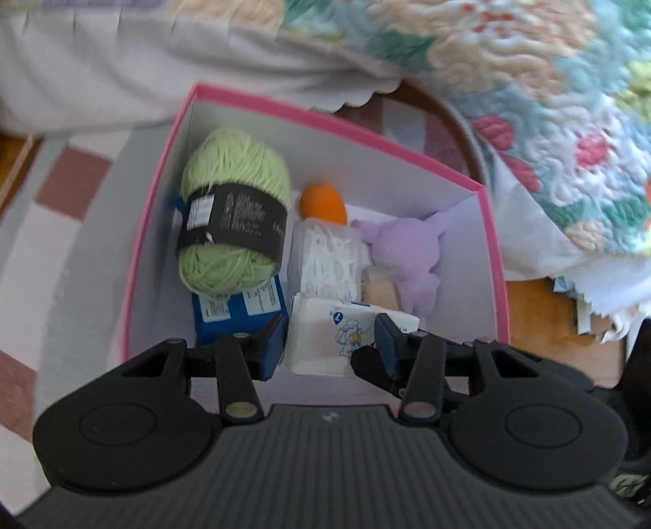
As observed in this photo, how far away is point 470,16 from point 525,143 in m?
0.129

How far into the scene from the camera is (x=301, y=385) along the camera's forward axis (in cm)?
23.5

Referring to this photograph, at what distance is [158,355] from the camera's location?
0.082m

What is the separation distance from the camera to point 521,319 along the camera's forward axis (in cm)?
43.8

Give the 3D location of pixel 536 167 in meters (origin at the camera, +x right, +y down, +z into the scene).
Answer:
(0.201, -0.082, 0.236)

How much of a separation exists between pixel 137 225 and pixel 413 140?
0.298m

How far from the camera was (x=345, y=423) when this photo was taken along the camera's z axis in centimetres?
5.7

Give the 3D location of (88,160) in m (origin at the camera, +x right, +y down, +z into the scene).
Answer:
(-0.222, -0.085, 0.207)

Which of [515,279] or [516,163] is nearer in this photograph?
[516,163]

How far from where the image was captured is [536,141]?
213 mm

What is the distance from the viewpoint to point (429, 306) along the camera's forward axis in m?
0.300

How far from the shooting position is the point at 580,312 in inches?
22.17

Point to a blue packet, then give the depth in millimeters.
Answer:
(238, 311), 220 millimeters

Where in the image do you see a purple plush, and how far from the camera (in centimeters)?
(407, 252), 29.2 centimeters

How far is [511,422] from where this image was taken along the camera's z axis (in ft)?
0.163

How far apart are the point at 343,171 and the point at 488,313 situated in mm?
184

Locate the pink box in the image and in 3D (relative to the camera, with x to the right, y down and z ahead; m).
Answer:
(162, 171), at (-0.089, -0.043, 0.143)

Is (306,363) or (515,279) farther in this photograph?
(515,279)

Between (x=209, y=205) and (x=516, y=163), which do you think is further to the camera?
(x=516, y=163)

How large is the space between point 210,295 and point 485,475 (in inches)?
7.34
